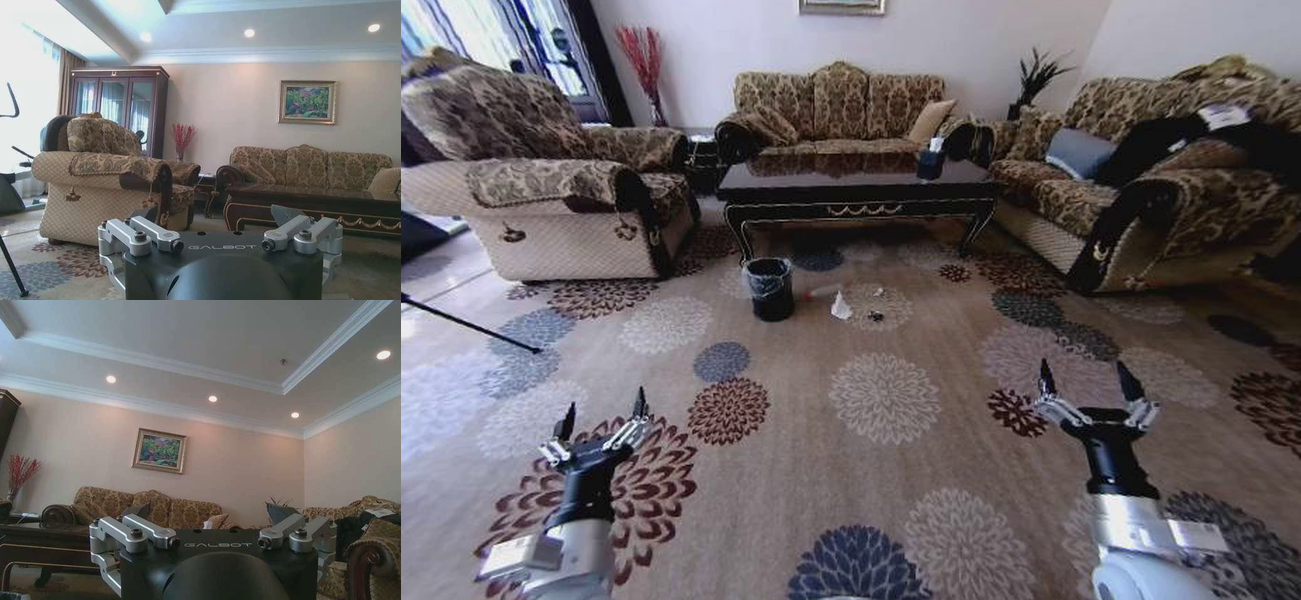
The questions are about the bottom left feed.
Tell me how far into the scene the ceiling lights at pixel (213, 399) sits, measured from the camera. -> Approximately 380 centimeters.
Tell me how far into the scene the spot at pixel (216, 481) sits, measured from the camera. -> Approximately 393 centimeters.
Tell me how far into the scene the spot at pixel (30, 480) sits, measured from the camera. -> Approximately 338 centimeters.
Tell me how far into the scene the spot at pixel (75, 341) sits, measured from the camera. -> Approximately 295 centimeters.
